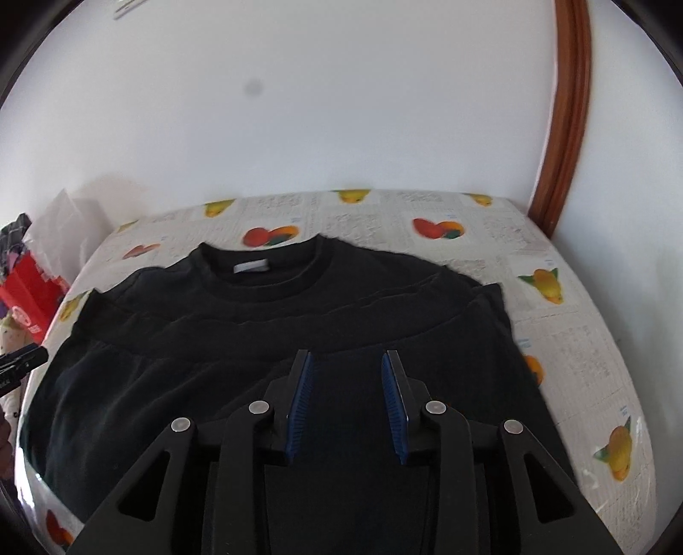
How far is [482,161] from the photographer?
1.346 feet

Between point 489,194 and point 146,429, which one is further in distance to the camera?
point 489,194

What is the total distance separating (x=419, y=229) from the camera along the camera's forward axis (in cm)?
36.4

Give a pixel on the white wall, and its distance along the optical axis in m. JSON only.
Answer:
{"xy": [299, 106], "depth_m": 0.340}

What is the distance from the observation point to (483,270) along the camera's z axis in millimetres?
302

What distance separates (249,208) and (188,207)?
150mm

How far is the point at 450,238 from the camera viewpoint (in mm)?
347

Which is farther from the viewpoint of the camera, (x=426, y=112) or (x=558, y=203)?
(x=558, y=203)

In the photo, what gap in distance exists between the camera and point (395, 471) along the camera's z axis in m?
0.134

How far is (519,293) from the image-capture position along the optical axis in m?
0.272

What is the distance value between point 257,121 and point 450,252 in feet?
1.195

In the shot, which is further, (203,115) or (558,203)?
(558,203)

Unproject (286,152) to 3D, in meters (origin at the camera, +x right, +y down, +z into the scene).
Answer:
(-0.101, -0.233, 0.396)

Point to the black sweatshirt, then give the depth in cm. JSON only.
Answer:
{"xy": [299, 341], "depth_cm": 21.8}

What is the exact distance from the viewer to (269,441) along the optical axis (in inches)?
2.50

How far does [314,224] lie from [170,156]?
12.73 inches

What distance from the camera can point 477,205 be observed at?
420 millimetres

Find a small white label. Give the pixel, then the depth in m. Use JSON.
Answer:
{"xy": [251, 267], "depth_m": 0.288}

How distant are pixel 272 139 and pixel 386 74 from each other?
0.217 metres

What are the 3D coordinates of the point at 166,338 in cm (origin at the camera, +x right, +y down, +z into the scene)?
(-18.4, 5.1, 22.0)

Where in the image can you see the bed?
(576, 324)
